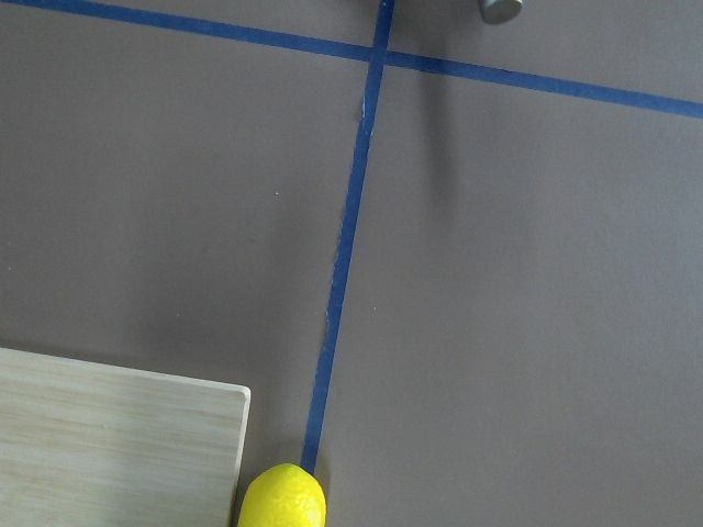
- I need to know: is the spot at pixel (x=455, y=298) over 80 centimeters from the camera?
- no
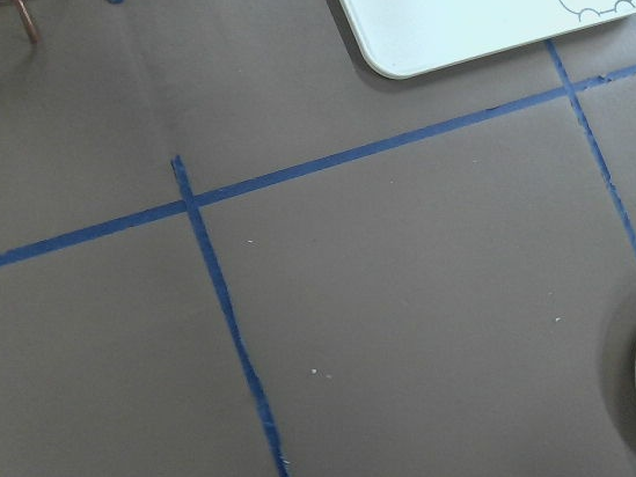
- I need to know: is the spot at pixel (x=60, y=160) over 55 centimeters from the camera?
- no
